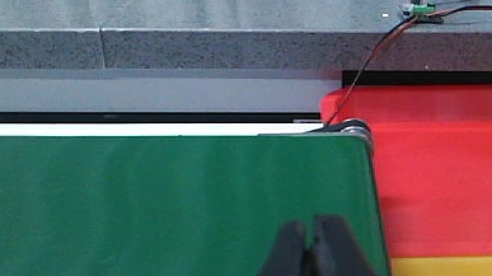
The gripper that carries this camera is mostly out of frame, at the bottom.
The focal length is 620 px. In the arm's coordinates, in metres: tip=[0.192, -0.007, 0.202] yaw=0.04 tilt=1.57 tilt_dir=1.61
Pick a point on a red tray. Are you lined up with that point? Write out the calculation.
Red tray: pixel (490, 169)
Where the gripper would land if lowered straight down: below the picture
Error right in the picture: about 0.141 m
Error up in the picture: about 0.363 m
Picture right, in the arm's axes = (cos(yaw), sin(yaw)) = (cos(0.04), sin(0.04)) = (0.999, 0.040)
Picture up, in the arm's axes = (-sin(yaw), cos(yaw)) = (-0.040, 0.999)
Move = error right * picture right + error up * picture up = 0.141 * (0.999, 0.040) + 0.363 * (-0.040, 0.999) = (0.126, 0.368) m
Goal = tip + move = (0.192, -0.007) + (0.126, 0.368) = (0.318, 0.361) m
Length of the move = sqrt(0.126^2 + 0.368^2) = 0.389 m
Lined up (within 0.02 m)? 0.389 >= 0.02, so no
